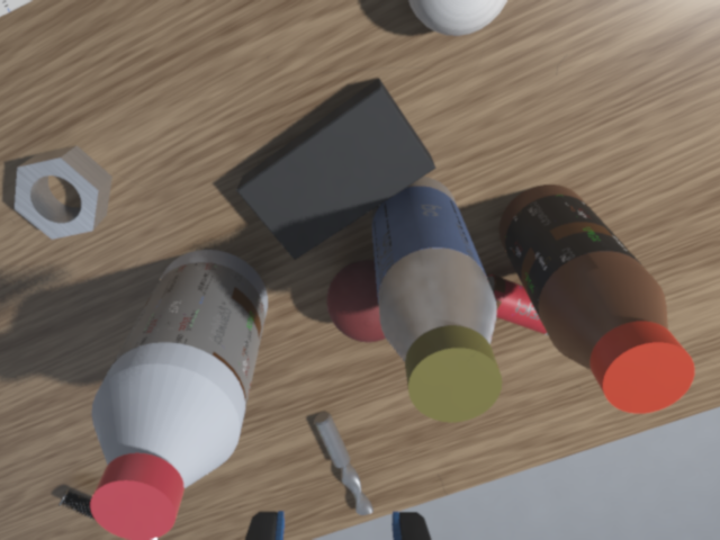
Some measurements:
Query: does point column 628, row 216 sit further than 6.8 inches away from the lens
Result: Yes.
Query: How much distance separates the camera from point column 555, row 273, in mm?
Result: 255 millimetres.
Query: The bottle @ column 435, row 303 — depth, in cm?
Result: 21.8 centimetres.
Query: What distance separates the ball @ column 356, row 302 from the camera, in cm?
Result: 30.4 centimetres.
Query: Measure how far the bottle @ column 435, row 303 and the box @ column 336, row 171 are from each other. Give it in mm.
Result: 101 millimetres.
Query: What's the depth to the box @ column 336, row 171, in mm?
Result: 292 millimetres.
